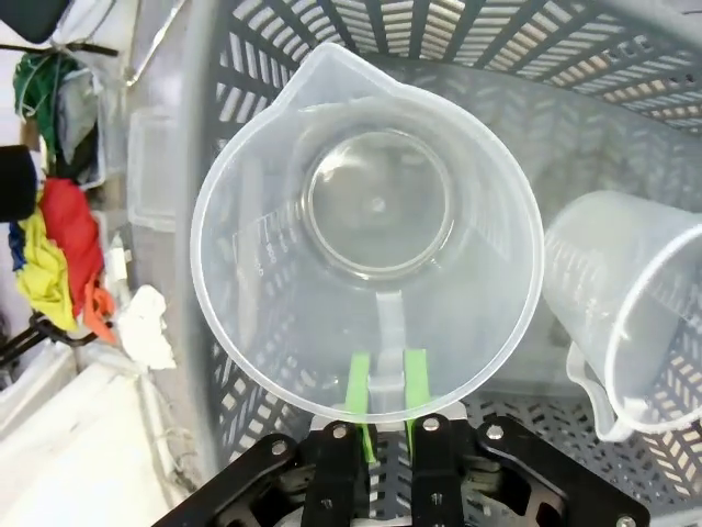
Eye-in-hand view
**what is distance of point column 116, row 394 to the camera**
1281 millimetres

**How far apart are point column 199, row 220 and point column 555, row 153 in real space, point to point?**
197 millimetres

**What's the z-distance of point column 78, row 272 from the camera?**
1047 millimetres

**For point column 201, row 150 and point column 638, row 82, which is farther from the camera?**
point column 638, row 82

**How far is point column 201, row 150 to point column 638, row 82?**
184 millimetres

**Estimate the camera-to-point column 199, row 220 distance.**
97 millimetres

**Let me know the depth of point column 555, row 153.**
204 millimetres

